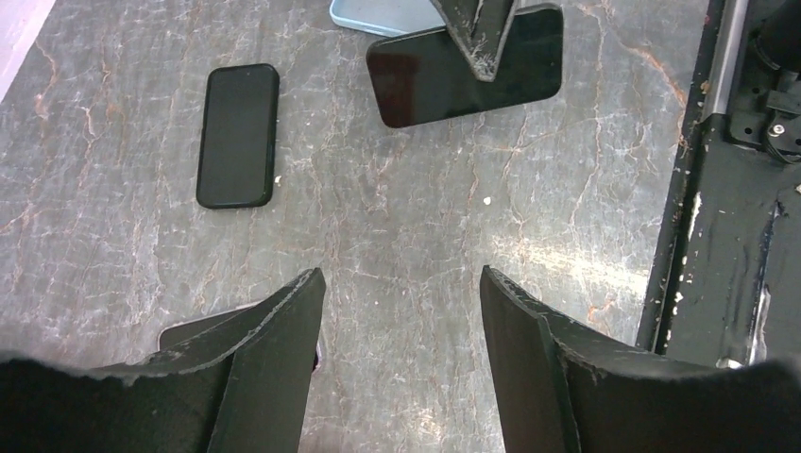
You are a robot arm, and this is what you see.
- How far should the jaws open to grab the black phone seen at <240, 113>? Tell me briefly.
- To grasp the black phone seen at <240, 113>, the gripper must open about 7.7 centimetres.
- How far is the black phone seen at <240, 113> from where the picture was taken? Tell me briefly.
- The camera sees the black phone seen at <240, 113> at a depth of 41.1 centimetres.
